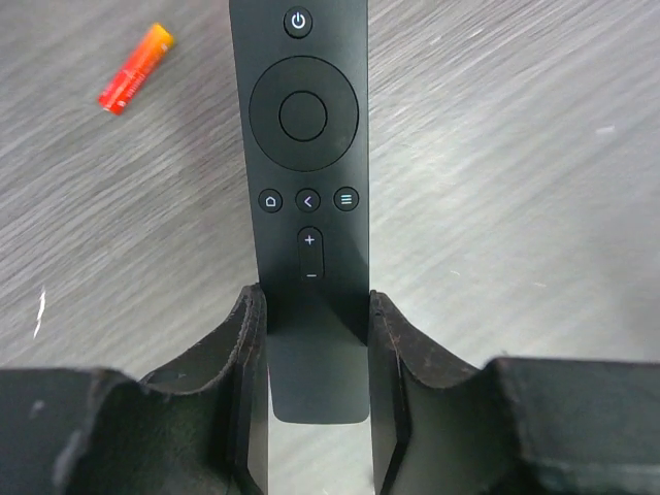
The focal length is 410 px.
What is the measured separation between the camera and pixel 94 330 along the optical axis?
0.654ft

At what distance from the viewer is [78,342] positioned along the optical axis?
0.199 m

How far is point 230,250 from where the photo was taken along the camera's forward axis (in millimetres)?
201

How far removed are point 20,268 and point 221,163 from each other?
0.351ft

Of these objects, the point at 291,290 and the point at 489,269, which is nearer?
the point at 291,290

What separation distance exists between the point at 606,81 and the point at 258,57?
19.8cm

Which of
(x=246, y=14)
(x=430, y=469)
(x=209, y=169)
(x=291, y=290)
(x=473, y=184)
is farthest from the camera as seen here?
(x=473, y=184)

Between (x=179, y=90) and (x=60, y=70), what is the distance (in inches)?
1.99

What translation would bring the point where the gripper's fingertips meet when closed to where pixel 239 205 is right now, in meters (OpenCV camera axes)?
(-0.041, -0.040, 0.048)

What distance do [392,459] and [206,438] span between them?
0.164 ft

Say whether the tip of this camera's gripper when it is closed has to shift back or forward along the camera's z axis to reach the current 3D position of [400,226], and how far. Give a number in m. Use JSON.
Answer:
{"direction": "forward", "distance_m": 0.062}

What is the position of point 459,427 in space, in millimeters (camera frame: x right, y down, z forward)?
(16, 22, 49)

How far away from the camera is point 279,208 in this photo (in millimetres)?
124

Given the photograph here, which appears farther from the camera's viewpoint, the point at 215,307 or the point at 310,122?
the point at 215,307

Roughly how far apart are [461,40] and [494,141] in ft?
0.172

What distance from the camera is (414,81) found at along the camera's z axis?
0.197 meters

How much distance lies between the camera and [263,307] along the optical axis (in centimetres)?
12.1

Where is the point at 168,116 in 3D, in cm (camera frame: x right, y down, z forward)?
(-7.5, -6.1, 18.5)

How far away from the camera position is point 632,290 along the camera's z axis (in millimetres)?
241

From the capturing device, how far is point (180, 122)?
0.610 ft

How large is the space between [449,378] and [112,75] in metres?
0.188

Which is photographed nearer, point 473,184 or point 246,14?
point 246,14

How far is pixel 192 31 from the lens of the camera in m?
0.179

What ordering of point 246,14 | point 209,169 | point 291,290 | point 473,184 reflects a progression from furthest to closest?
point 473,184 > point 209,169 > point 291,290 > point 246,14

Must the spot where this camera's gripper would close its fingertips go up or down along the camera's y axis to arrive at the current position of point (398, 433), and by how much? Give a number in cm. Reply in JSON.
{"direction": "down", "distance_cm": 1.9}

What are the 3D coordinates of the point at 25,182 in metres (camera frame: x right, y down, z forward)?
(-0.139, -0.031, 0.182)

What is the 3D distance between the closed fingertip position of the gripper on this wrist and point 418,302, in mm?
89
